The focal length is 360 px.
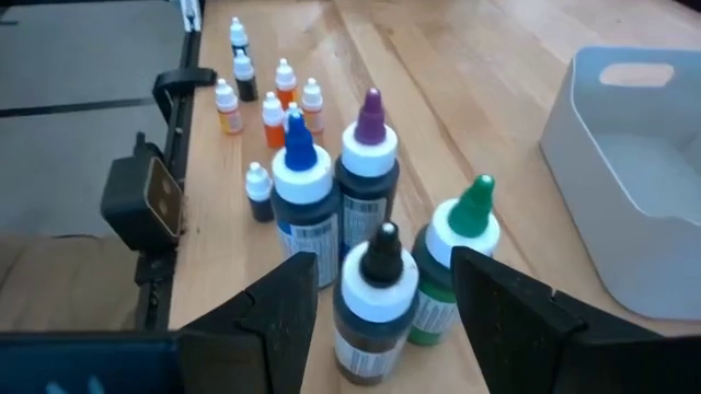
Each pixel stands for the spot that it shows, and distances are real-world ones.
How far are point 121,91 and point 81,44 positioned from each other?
2.029 feet

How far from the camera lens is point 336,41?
1.445 feet

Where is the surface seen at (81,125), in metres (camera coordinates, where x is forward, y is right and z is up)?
(1.540, -1.185, 0.319)

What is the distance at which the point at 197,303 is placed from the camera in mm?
214

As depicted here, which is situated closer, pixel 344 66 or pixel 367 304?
pixel 367 304

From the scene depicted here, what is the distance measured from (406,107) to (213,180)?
0.642 ft

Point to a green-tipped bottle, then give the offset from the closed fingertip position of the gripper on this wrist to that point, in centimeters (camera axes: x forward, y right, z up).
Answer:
(473, 212), offset (2.2, 3.5, 1.3)

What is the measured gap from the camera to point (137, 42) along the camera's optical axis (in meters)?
2.032

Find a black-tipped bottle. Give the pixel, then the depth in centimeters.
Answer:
(372,296), 12.0 centimeters

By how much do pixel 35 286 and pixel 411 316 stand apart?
1.765 feet

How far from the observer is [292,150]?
15.1 centimetres

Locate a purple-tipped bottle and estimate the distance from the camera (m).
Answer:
(367,164), 0.170 m

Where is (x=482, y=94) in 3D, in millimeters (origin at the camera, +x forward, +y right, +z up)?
(376, 139, 110)

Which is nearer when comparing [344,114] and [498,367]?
[498,367]

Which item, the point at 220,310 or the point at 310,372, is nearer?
the point at 220,310

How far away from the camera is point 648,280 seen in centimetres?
20.8

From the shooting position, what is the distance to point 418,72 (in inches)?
15.71

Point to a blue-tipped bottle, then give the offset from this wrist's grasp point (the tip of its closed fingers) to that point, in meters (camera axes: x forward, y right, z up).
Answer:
[301,197], offset (0.052, -0.033, 0.019)

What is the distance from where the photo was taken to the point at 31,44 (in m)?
1.980

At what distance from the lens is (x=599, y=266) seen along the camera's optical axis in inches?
9.24

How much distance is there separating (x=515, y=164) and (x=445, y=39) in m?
0.228
